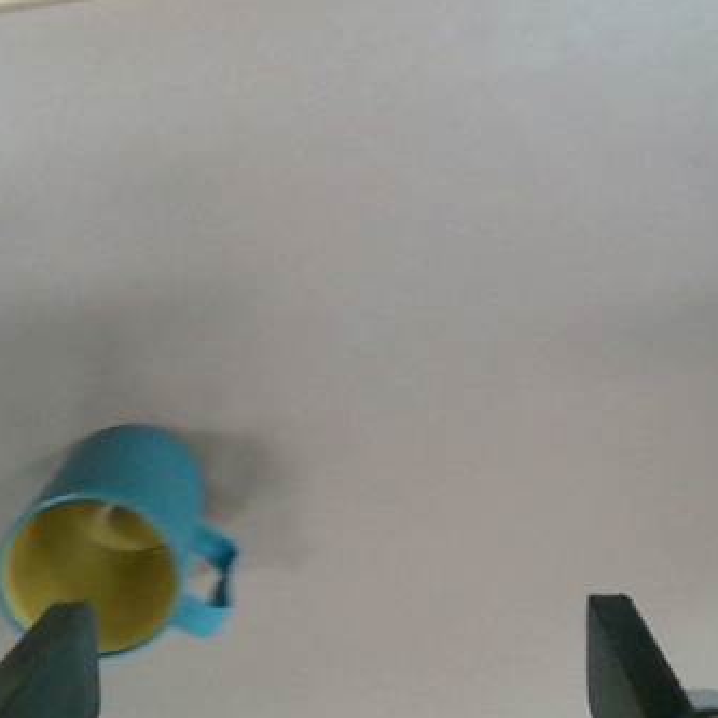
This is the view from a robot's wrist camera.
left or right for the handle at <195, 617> From what I can see, left.
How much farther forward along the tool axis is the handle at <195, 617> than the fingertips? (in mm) It's 239 millimeters.
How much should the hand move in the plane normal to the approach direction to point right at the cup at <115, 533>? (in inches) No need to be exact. Move the gripper 6 inches left and 4 inches down.
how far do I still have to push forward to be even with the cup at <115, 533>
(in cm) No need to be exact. 29 centimeters in the pointing direction.
